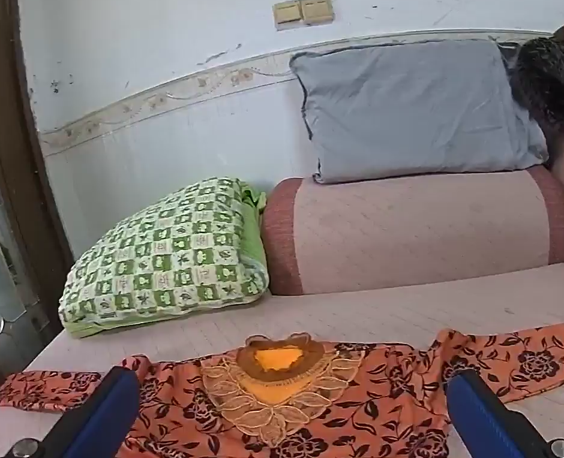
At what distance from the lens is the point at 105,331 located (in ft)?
2.64

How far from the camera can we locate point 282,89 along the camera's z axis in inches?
40.83

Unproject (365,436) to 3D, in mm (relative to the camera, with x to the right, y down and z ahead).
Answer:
(107, 265, 411)

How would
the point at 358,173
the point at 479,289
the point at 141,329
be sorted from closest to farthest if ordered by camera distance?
the point at 479,289, the point at 141,329, the point at 358,173

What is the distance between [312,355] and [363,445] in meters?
0.21

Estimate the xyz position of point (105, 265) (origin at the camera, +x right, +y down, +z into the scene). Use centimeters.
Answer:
(-41.1, 8.0, 78.7)

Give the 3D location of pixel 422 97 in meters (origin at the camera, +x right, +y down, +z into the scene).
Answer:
(0.356, -0.344, 0.856)

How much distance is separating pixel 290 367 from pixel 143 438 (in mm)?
264

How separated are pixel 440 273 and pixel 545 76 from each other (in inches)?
24.65

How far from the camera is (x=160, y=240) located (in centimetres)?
80.7

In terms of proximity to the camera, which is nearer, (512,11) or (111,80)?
(512,11)

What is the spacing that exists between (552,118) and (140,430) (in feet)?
3.87

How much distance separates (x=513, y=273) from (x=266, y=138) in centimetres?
78.2

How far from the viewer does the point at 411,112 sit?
34.05 inches

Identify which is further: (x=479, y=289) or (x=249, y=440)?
(x=479, y=289)

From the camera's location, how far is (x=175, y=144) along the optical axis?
1164 millimetres

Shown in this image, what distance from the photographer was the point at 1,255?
0.97 m

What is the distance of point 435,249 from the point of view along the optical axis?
2.573 ft

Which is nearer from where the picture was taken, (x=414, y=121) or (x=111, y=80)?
(x=414, y=121)

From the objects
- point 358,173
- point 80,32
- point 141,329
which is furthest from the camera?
point 80,32

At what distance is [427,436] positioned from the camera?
14.43 inches

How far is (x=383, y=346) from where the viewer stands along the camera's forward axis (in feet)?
1.88

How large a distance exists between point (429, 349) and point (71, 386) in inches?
26.20
